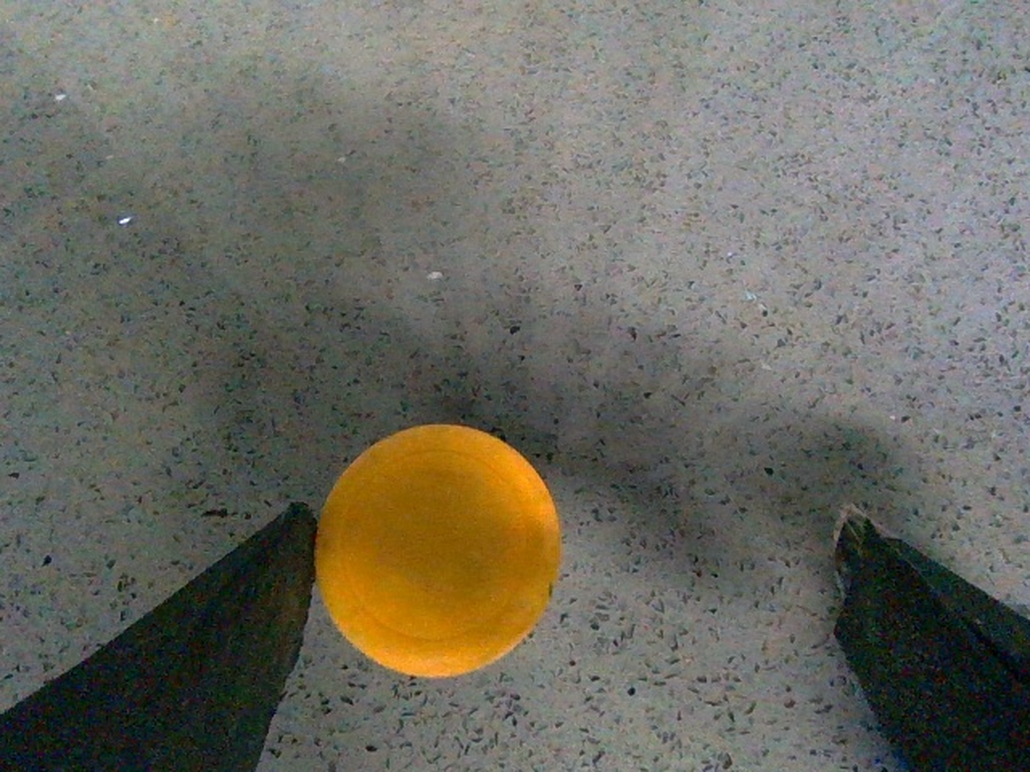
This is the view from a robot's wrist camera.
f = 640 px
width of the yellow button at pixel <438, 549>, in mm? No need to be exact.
37 mm
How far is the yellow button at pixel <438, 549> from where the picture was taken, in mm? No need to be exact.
96 mm
